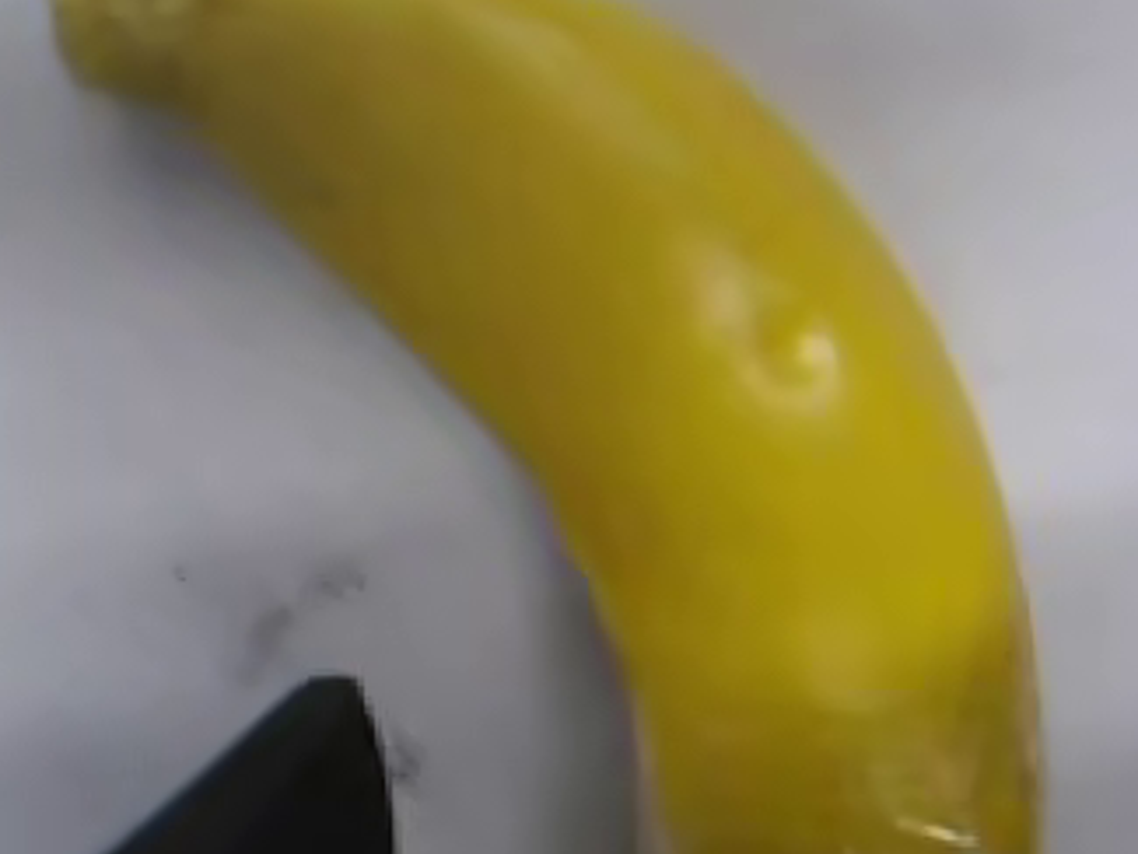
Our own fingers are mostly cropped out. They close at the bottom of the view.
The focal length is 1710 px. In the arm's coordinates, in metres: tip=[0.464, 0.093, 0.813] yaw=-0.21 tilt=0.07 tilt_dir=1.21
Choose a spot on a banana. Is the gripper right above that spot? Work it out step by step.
Banana: at (747, 561)
Going straight down, the gripper lands at: (803, 818)
Error right in the image ≈ -0.004 m
Error up in the image ≈ 0.024 m
Image right, in the arm's axes = (cos(yaw), sin(yaw)) = (cos(-0.21), sin(-0.21)) = (0.978, -0.208)
Image up, in the arm's axes = (-sin(yaw), cos(yaw)) = (0.208, 0.978)
Move = error right × image right + error up × image up = -0.004 × (0.978, -0.208) + 0.024 × (0.208, 0.978) = (0.001, 0.024) m
New position = tip + move = (0.464, 0.093) + (0.001, 0.024) = (0.465, 0.117) m
Distance to move = √(0.001² + 0.024²) = 0.024 m
Lined up (within 0.02 m)? 0.024 ≥ 0.02, so no
